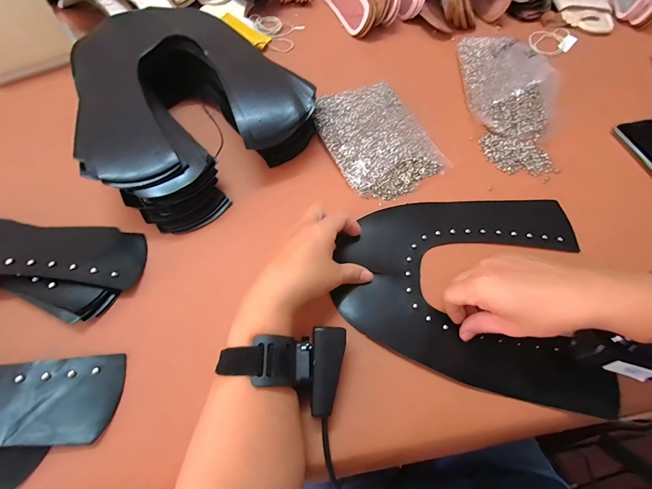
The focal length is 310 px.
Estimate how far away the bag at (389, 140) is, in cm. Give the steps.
Edge pixels: (343, 91), (410, 192)
Actual span ≈ 16.4 cm
Apparent span = √((410 − 343)² + (192 − 91)²) = 121 px
Depth = focal length × actual span / apparent span = 310 × 16.4 / 121 = 42.0 cm
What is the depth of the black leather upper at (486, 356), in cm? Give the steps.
Edge pixels: (338, 238), (617, 416)
Actual span ≈ 36.1 cm
Apparent span = √((617 − 338)² + (416 − 238)²) = 331 px
Depth = focal length × actual span / apparent span = 310 × 36.1 / 331 = 33.8 cm
